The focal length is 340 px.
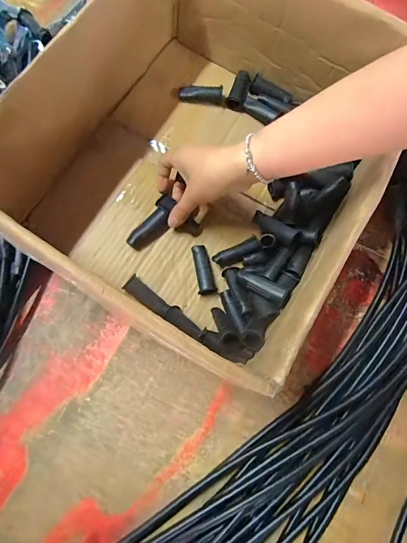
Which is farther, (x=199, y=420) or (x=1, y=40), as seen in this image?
(x=1, y=40)

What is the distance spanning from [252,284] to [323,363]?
0.14m

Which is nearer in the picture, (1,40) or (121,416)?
(121,416)

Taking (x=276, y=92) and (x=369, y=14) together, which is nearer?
(x=369, y=14)

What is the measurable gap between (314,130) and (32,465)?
458 millimetres

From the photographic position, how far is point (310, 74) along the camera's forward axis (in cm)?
45.3

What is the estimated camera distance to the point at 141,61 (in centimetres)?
47.5

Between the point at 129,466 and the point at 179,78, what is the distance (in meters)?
0.53

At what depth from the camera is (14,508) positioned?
379 millimetres

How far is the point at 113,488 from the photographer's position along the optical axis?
38.7 cm

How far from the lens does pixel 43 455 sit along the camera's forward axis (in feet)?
1.30

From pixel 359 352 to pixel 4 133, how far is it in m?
0.45

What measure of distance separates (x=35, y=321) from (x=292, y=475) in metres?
0.36

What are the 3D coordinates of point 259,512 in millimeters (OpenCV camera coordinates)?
(59, 253, 358)

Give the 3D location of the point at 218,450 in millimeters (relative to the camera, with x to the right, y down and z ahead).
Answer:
(17, 208, 397)

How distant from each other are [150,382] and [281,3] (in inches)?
18.77

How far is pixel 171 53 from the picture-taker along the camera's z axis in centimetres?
51.2

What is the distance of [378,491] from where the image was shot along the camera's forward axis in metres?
0.39

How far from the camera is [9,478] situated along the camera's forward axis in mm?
387

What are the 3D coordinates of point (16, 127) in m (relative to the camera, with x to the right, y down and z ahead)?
(-0.175, -0.135, 0.319)

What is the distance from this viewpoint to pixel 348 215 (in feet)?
1.14
